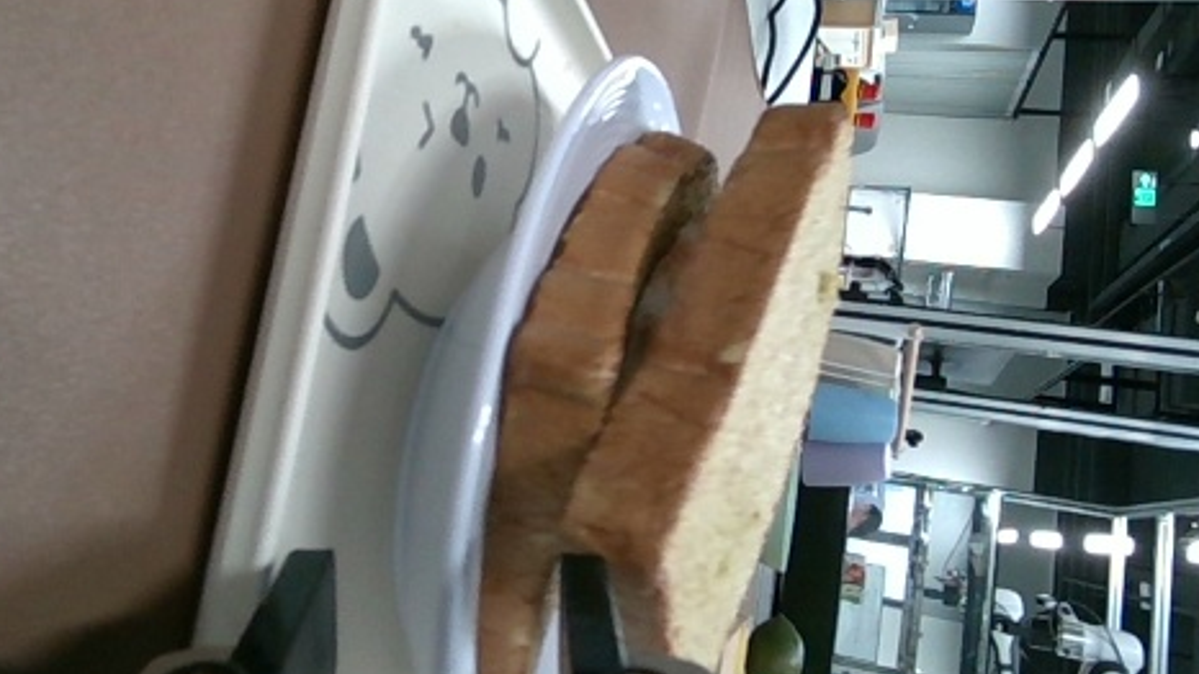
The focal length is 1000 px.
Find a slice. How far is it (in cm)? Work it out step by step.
Location: (652, 189)
Endpoints: (478, 630), (661, 133)
Span in the image = √((661 - 478)² + (630 - 133)²) = 530 px
Actual span ≈ 12.0 cm
Distance from the camera = focal length · actual span / span in the image = 1000 · 12.0 / 530 = 22.6 cm
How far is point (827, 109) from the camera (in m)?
0.24
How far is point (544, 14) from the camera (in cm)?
28.8
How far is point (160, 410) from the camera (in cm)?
15.1
